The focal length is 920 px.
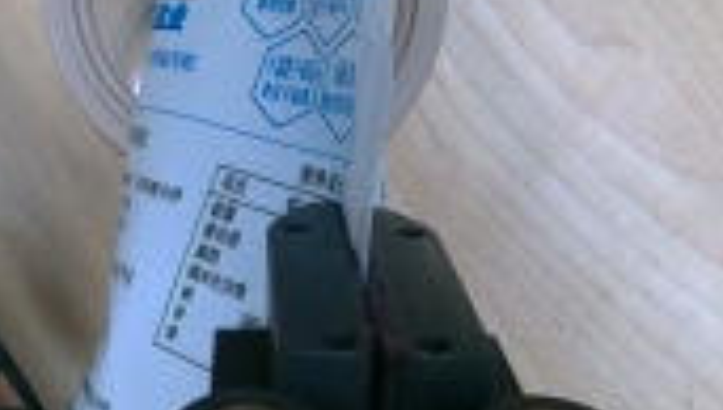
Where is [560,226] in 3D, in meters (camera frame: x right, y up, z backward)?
(0.058, -0.007, -0.282)

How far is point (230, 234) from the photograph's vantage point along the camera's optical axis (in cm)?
13.3

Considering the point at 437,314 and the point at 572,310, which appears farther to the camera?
the point at 572,310

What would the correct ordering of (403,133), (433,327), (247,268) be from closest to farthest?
(433,327) < (247,268) < (403,133)

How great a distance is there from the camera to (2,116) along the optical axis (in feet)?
0.85

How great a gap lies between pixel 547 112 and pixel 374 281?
19.8cm

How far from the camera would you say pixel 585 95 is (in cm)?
28.6

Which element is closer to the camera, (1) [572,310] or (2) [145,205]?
(2) [145,205]

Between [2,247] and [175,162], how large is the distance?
13.7cm

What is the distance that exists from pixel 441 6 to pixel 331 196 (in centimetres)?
7.7

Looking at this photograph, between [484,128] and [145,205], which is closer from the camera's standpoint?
[145,205]

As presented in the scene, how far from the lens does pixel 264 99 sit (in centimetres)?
13.3

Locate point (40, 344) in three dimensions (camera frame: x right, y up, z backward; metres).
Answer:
(-0.093, -0.041, -0.257)

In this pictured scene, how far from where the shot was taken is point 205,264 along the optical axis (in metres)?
0.14

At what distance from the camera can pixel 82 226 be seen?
261mm

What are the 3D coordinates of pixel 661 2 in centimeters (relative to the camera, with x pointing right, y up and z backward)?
(9.0, 6.1, -29.1)

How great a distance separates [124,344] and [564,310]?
0.17m

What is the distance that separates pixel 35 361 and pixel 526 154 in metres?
0.16

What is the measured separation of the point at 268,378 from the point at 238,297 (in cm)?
4.4

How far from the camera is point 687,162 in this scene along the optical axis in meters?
0.29

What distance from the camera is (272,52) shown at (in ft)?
0.43

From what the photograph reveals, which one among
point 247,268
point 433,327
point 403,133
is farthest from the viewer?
point 403,133

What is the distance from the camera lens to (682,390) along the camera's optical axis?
284 mm
